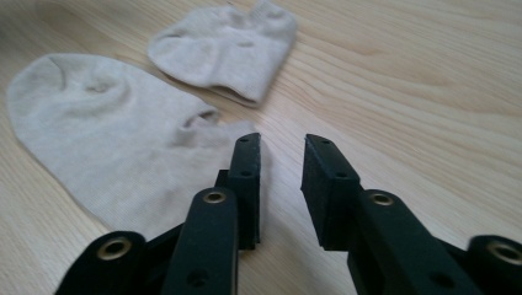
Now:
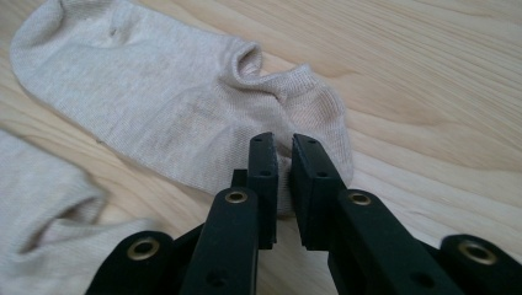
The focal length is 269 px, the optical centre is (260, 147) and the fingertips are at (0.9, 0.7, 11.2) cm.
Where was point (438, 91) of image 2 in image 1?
[447, 65]
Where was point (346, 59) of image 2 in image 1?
[377, 44]
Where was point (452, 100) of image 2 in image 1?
[458, 71]
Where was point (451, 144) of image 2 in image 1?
[455, 97]
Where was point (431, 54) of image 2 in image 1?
[442, 42]
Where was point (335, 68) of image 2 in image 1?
[369, 49]
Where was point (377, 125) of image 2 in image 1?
[400, 84]
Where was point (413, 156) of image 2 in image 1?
[426, 102]
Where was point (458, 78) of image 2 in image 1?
[463, 57]
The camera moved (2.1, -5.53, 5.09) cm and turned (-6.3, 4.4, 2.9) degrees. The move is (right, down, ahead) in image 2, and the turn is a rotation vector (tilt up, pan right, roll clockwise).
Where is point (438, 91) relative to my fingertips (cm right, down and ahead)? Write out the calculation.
Same point in image 1: (447, 65)
Lens distortion: small
Without the rotation = (447, 65) rotated by (6.3, -4.4, -2.9) degrees = (420, 27)
Parallax in y = 27 - 91 = -64 px
Pixels from centre = 27 - 147 = -120 px
Depth = (focal length * move down - pixels from centre * move ahead) / parallax = (269 * (-5.53) - (-120) * 5.09) / (-64) = (-1487.57 - (-610.8)) / (-64) = -876.77 / (-64) = 13.7 cm
Right of the camera = (x - centre x) * depth / focal length = (438 - 260) * 13.7 / 269 = 9.1 cm
Down from the camera = (y - centre y) * depth / focal length = (91 - 147) * 13.7 / 269 = -2.9 cm
From the fingertips = (right, down, depth) - fingertips = (9.1, -2.9, 13.7) - (0.9, 0.7, 11.2) = (8.2, -3.6, 2.5) cm
Between the fingers? no
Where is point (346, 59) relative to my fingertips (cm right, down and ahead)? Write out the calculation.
Same point in image 1: (377, 44)
Lens distortion: small
Without the rotation = (377, 44) rotated by (6.3, -4.4, -2.9) degrees = (352, 7)
Parallax in y = 7 - 59 = -52 px
Pixels from centre = 7 - 147 = -140 px
Depth = (focal length * move down - pixels from centre * move ahead) / parallax = (269 * (-5.53) - (-140) * 5.09) / (-52) = (-1487.57 - (-712.6)) / (-52) = -774.97 / (-52) = 14.9 cm
Right of the camera = (x - centre x) * depth / focal length = (346 - 260) * 14.9 / 269 = 4.8 cm
Down from the camera = (y - centre y) * depth / focal length = (59 - 147) * 14.9 / 269 = -4.9 cm
From the fingertips = (right, down, depth) - fingertips = (4.8, -4.9, 14.9) - (0.9, 0.7, 11.2) = (3.9, -5.6, 3.7) cm
Between the fingers? no
